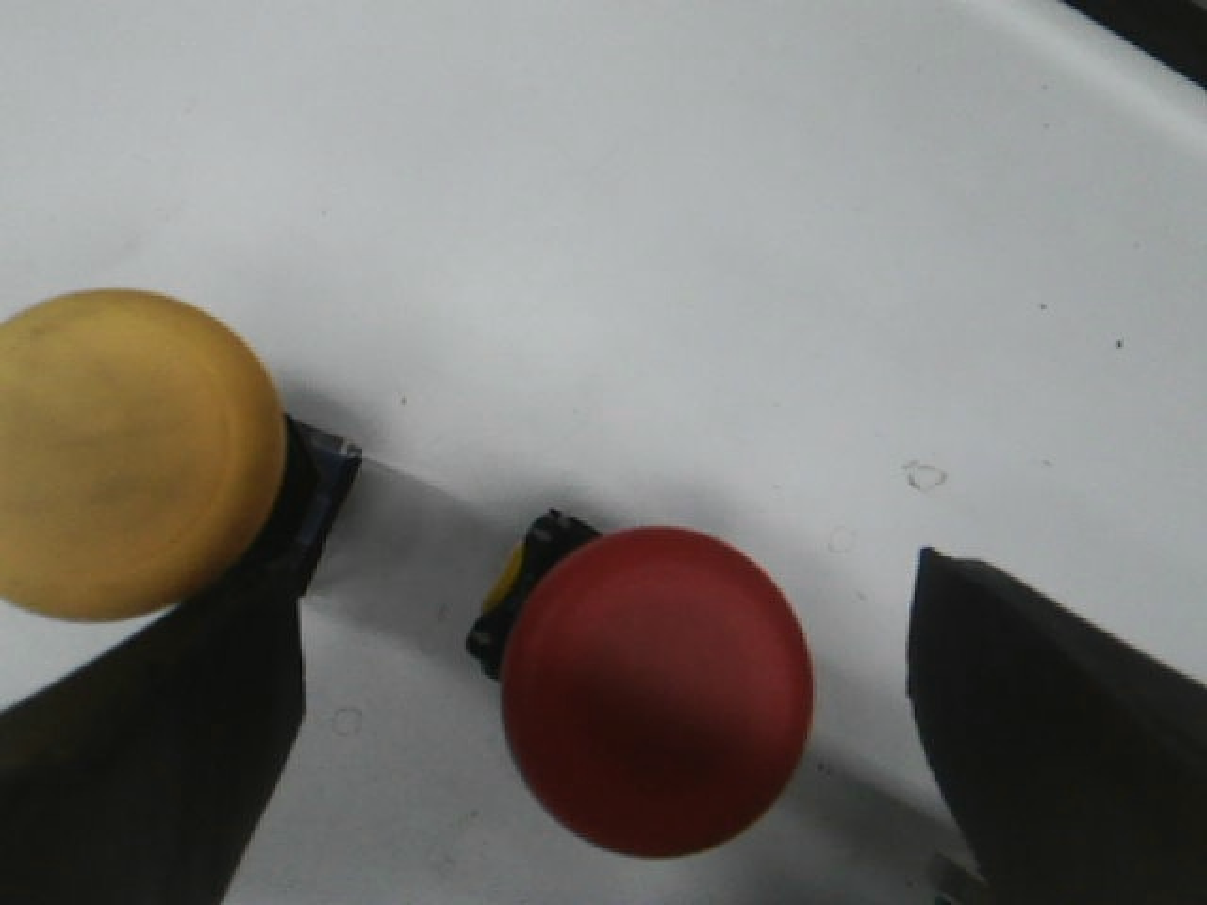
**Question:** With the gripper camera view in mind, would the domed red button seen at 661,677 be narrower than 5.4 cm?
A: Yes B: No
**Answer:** A

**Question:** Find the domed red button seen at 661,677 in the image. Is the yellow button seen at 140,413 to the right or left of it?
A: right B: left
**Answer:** B

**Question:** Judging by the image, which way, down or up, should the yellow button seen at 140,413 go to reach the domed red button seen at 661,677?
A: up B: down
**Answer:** B

